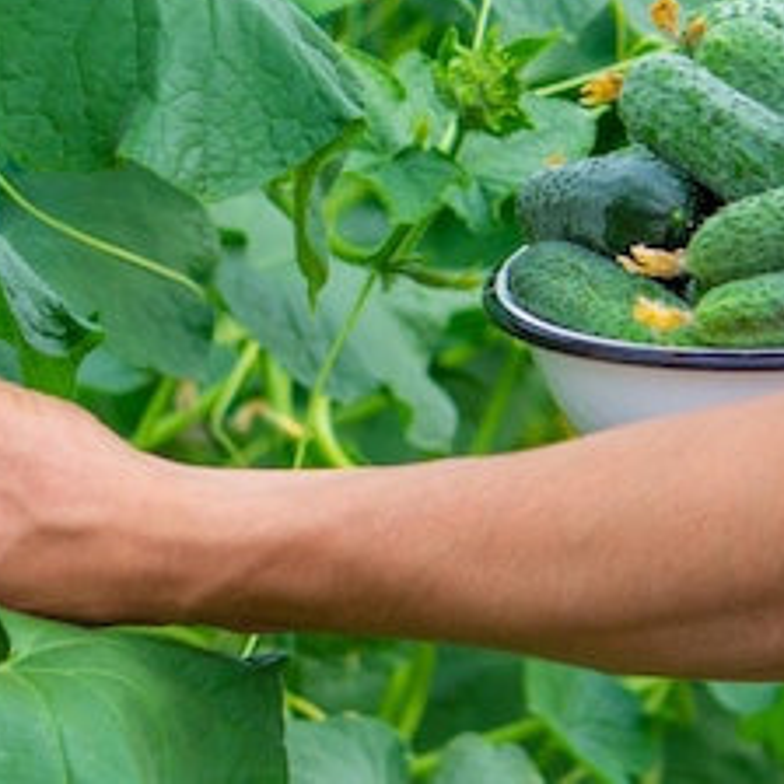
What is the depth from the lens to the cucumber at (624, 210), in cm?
155.3
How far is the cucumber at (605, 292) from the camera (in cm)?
152.9
